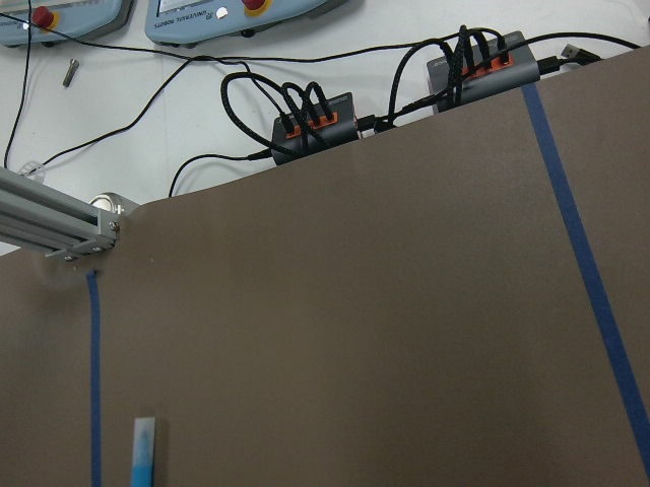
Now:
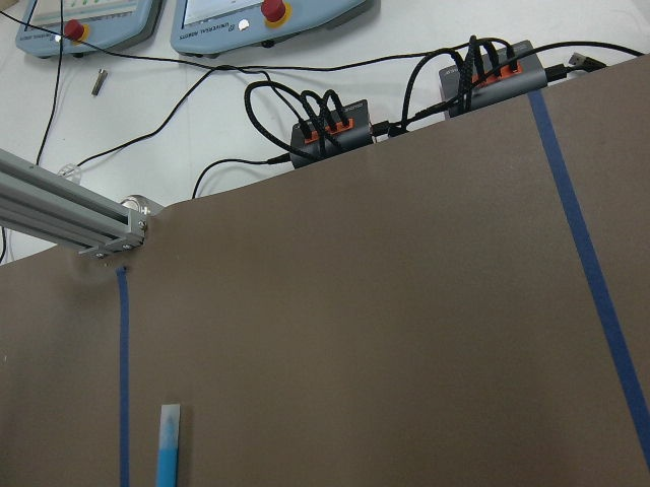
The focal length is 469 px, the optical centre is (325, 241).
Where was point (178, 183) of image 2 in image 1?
[154, 179]
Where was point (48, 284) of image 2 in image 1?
[14, 289]
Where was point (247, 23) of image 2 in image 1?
[225, 11]
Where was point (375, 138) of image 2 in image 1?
[360, 133]
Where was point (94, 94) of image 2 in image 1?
[66, 86]
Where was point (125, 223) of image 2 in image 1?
[95, 224]
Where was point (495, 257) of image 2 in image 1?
[487, 260]
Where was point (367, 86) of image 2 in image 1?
[351, 78]
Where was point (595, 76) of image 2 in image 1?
[591, 69]
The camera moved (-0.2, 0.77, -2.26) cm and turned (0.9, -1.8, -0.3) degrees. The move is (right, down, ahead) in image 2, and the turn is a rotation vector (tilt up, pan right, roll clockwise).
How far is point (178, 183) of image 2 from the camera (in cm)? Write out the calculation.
In image 1: (154, 179)
Lens distortion: small
With the camera's turn undone = (154, 179) rotated by (-0.9, 1.8, 0.3) degrees = (171, 186)
Shift in x = 171 - 178 = -7 px, too small to triangulate
Estimated depth ≈ 61.9 cm
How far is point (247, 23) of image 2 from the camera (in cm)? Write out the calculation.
In image 1: (225, 11)
Lens distortion: small
With the camera's turn undone = (225, 11) rotated by (-0.9, 1.8, 0.3) degrees = (242, 21)
Shift in x = 242 - 247 = -5 px, too small to triangulate
Estimated depth ≈ 60.1 cm
